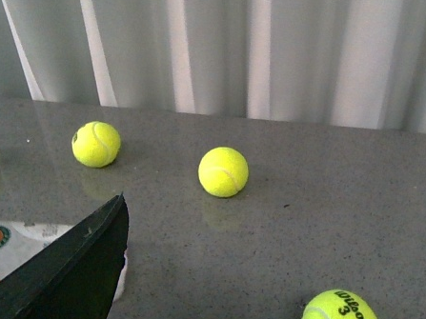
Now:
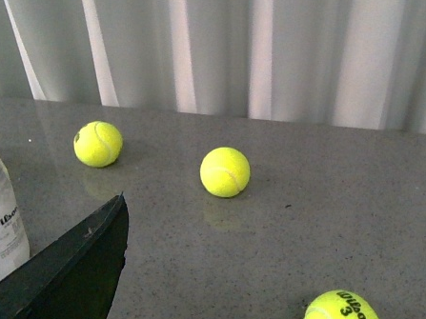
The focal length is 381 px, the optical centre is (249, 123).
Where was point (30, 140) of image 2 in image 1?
[28, 141]
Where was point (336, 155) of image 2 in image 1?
[335, 155]
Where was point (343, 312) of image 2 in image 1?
[341, 312]
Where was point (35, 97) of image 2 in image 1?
[34, 98]
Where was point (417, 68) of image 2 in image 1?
[416, 67]
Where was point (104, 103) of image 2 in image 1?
[102, 103]
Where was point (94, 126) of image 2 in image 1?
[92, 126]
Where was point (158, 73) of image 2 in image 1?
[157, 74]
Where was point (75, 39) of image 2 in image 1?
[74, 40]
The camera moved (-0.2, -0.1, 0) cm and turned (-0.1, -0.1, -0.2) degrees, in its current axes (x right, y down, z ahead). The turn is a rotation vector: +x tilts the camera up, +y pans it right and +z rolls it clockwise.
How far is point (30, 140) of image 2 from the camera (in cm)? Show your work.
Match in image 1: (28, 141)
Lens distortion: small
Corrected for the turn = (28, 141) rotated by (0.1, 0.1, 0.2) degrees = (29, 140)
Parallax in x = 29 - 30 = -1 px, too small to triangulate
Depth ≈ 64.4 cm
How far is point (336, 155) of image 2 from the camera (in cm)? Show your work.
Match in image 1: (335, 155)
Lens distortion: small
Corrected for the turn = (335, 155) rotated by (0.1, 0.1, 0.2) degrees = (336, 155)
Parallax in x = 336 - 336 = 0 px, too small to triangulate
Depth ≈ 62.5 cm
